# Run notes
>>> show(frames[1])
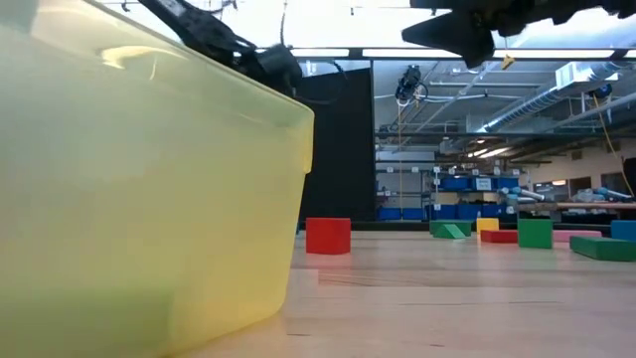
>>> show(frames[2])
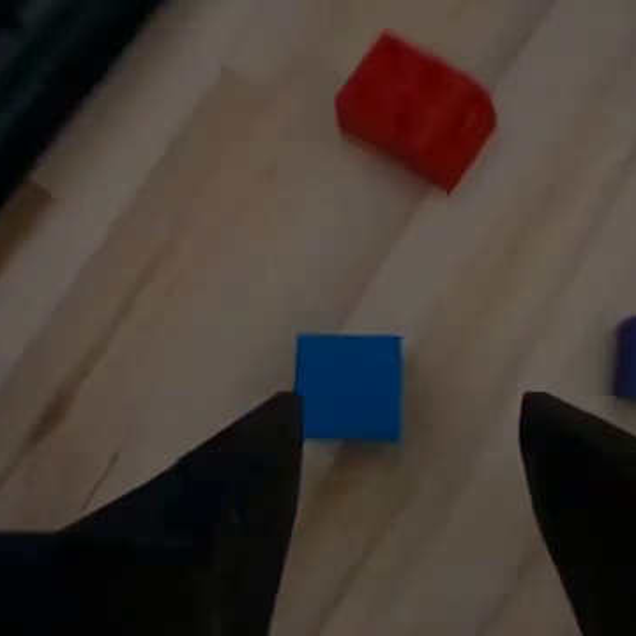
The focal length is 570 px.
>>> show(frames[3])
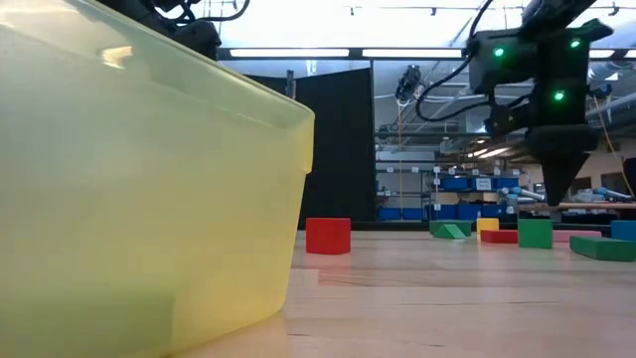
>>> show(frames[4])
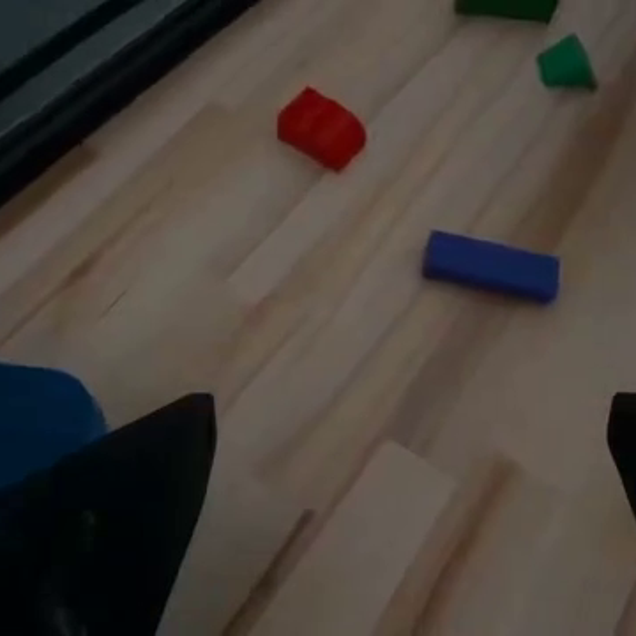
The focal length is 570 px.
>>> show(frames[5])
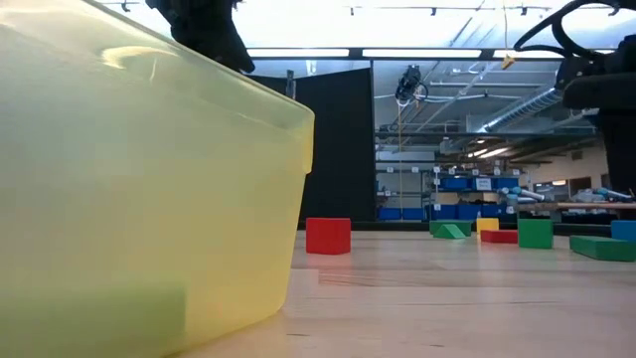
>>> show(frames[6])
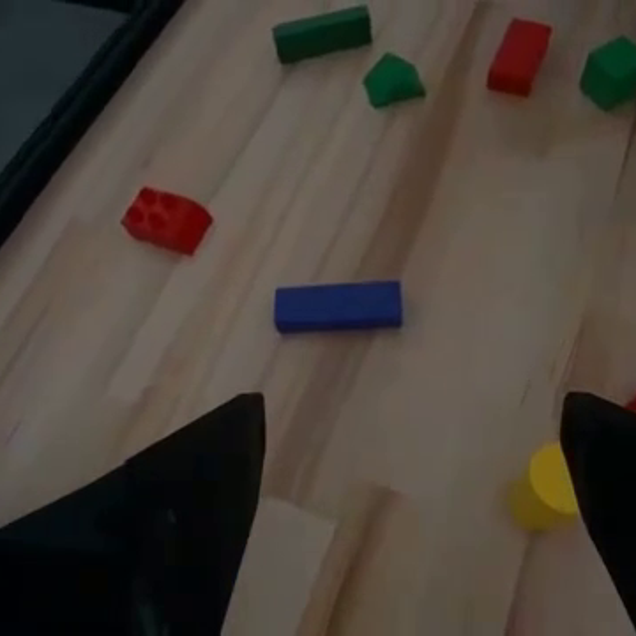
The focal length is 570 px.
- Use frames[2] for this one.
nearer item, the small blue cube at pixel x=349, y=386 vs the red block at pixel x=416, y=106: small blue cube
